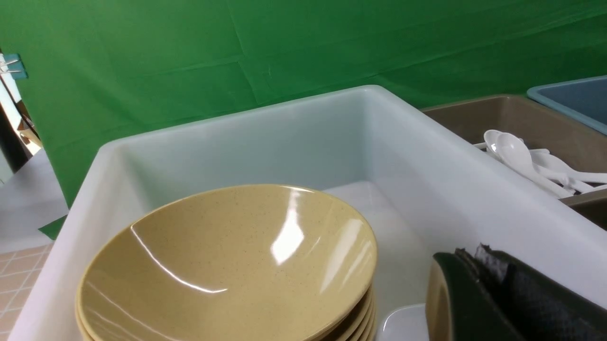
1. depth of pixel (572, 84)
68.9 centimeters
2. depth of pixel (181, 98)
63.0 centimeters
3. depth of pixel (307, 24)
60.8 centimeters
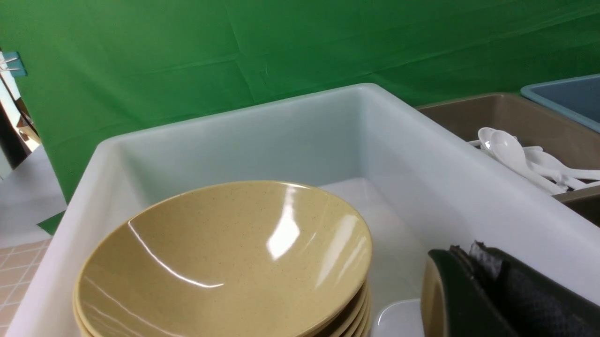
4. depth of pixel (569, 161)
57.2 centimeters
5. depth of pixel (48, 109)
61.0 centimeters
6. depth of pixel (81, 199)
44.0 centimeters
